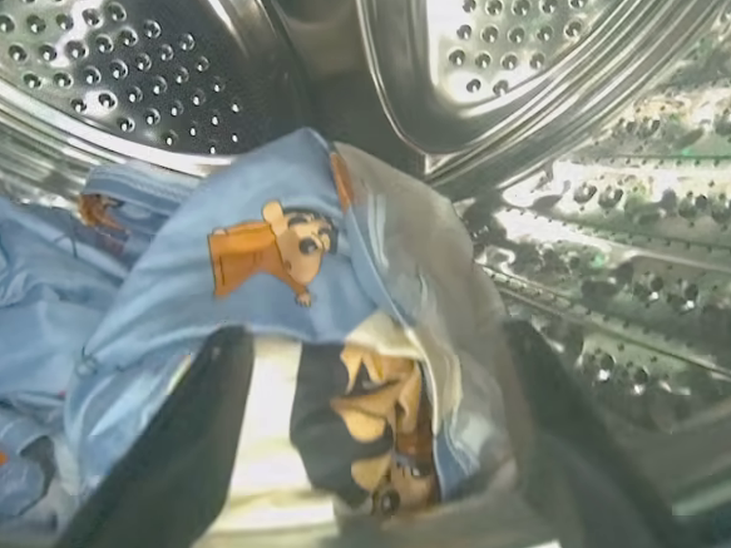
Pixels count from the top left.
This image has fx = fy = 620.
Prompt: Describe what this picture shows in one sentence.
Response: Two dark gripper fingers are at a bundle of blue and pale fabric printed with cartoon characters, inside a shiny metal drum with perforated walls.

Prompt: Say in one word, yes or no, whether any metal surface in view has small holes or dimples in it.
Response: Yes

Prompt: Work out how far the point at [268, 245] is from the camera's viewpoint. Give it in m. Use a full sentence.
Response: From the look of it, the point at [268, 245] is 0.21 m from the camera.

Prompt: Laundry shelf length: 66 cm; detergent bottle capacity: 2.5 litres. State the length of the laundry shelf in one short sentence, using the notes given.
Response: The laundry shelf is 66 cm long.

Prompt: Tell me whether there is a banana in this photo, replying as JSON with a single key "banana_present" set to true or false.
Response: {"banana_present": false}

